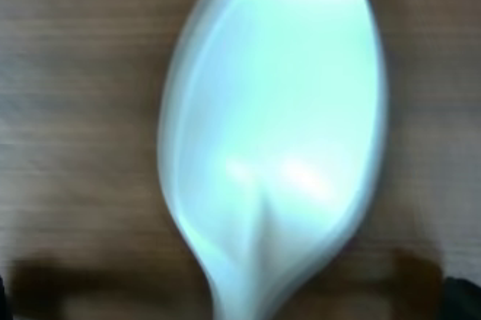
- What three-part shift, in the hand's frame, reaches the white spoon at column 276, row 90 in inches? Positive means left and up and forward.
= [-0.4, 1.6, 0.5]
